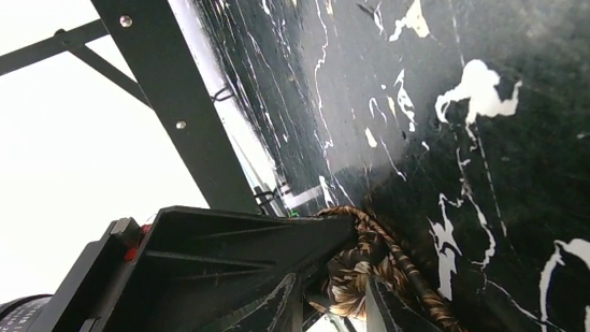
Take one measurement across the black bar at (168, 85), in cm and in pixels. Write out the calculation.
Actual size ≈ 4.9 cm
Edges: (148, 98), (197, 69)
Size in pixels = √((197 - 148)² + (98 - 69)²) = 57 px
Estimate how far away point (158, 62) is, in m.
0.346
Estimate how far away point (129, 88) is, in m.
0.351
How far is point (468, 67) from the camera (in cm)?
6.7
